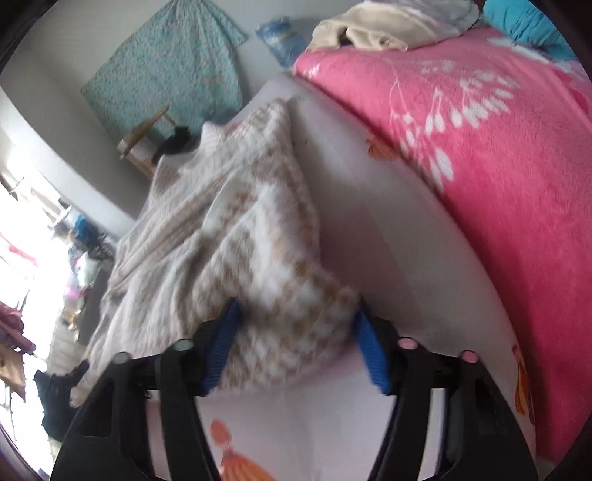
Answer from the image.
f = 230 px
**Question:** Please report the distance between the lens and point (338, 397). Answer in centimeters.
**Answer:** about 9.2 cm

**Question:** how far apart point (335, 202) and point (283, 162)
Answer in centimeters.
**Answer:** about 6.6 cm

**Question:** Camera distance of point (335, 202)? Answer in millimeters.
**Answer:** about 161 mm

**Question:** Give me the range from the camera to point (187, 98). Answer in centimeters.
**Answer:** about 139.2 cm

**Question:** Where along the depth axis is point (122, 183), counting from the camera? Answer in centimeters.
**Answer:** about 136.7 cm

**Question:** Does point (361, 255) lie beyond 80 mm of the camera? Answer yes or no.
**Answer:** yes

